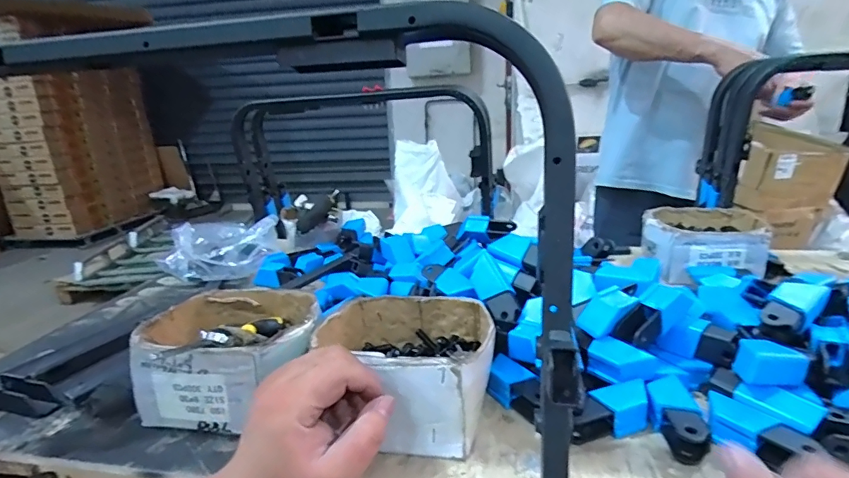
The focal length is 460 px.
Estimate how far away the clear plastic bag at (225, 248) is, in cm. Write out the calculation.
Endpoints: (158, 260), (278, 249)
True size: about 20.7 cm
Size in pixels = sqrt((278 - 158)^2 + (260 - 249)^2) = 121 px
Depth = focal length * true size / size in pixels = 460 * 20.7 / 121 = 78.7 cm
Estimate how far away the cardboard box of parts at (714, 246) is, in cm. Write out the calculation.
Endpoints: (641, 245), (769, 248)
True size: about 20.3 cm
Size in pixels = sqrt((769 - 641)^2 + (248 - 245)^2) = 128 px
Depth = focal length * true size / size in pixels = 460 * 20.3 / 128 = 73.0 cm
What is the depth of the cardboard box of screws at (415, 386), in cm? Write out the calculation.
Endpoints: (310, 347), (494, 347)
True size: about 17.0 cm
Size in pixels = 494 - 310 = 184 px
Depth = focal length * true size / size in pixels = 460 * 17.0 / 184 = 42.5 cm
